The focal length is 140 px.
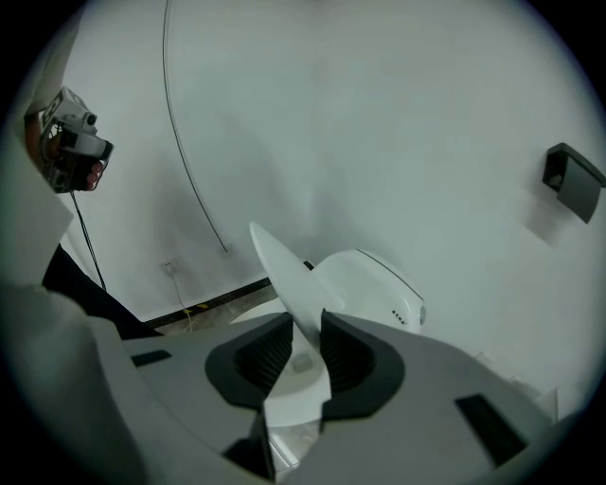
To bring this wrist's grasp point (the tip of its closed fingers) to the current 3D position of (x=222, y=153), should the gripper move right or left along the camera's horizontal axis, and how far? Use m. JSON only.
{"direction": "left", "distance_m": 0.377}

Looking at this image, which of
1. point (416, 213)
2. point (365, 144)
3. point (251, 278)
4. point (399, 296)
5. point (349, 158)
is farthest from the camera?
point (251, 278)

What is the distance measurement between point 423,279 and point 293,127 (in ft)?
3.209

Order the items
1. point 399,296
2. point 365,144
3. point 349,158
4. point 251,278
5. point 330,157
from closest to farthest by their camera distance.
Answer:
1. point 399,296
2. point 365,144
3. point 349,158
4. point 330,157
5. point 251,278

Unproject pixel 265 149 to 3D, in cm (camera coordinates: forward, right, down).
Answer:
(64.8, -20.9, -48.6)

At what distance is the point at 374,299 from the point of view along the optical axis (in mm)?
366

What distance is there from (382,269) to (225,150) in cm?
78.9

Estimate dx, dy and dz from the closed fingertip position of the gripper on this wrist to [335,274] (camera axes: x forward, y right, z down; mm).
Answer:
(371, 107, 51)

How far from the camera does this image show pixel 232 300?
0.914m

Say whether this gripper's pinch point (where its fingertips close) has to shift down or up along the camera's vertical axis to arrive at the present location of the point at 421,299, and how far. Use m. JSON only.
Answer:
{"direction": "down", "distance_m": 0.090}

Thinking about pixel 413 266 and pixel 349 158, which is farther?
pixel 349 158

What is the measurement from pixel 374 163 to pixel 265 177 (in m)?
0.543

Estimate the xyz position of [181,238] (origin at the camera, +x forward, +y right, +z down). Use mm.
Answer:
(588, -626, -27)

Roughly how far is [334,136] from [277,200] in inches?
18.67

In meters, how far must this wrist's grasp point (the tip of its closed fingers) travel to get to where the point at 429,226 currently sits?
0.562

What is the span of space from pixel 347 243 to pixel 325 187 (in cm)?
35.7

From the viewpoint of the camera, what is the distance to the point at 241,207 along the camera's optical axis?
0.720 m

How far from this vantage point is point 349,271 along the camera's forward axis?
1.446 feet

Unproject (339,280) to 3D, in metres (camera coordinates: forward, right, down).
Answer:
(0.467, 0.112, 0.125)

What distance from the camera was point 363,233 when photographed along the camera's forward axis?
2.255ft

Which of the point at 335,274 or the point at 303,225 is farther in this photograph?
the point at 303,225

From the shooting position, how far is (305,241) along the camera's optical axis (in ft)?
3.652

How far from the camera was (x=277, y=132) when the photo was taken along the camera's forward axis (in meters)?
0.637

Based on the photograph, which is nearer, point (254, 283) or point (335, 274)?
point (335, 274)

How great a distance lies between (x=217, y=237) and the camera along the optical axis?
2.312 ft

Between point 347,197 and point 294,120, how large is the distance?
20.62 inches

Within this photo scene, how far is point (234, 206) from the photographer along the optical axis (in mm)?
695
